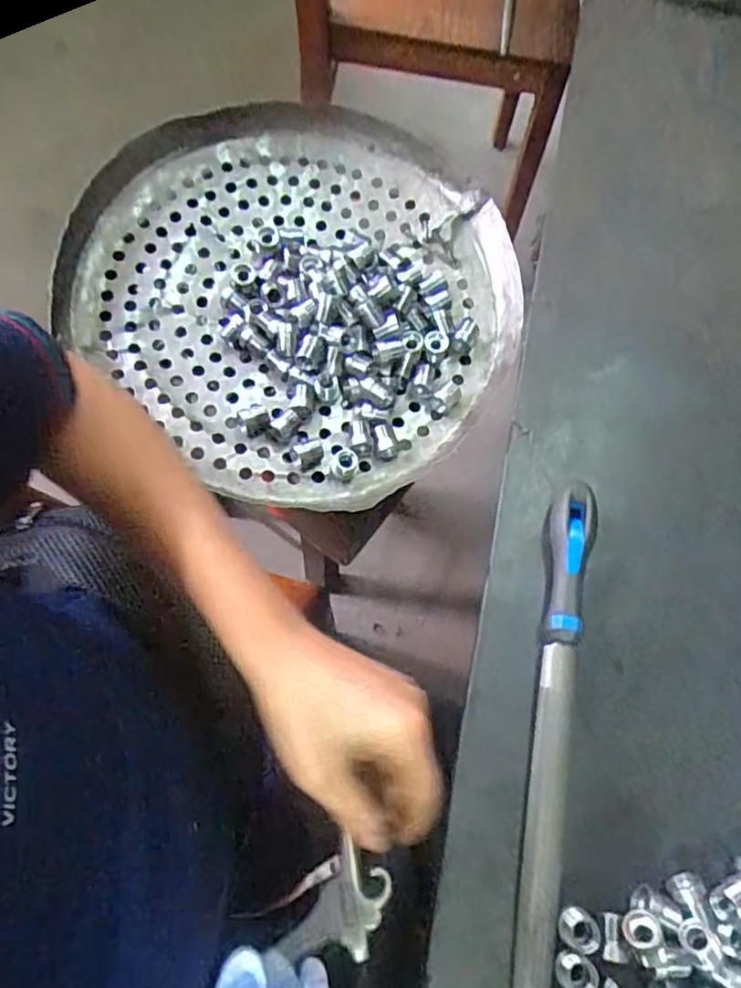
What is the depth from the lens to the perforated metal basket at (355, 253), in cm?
57.1
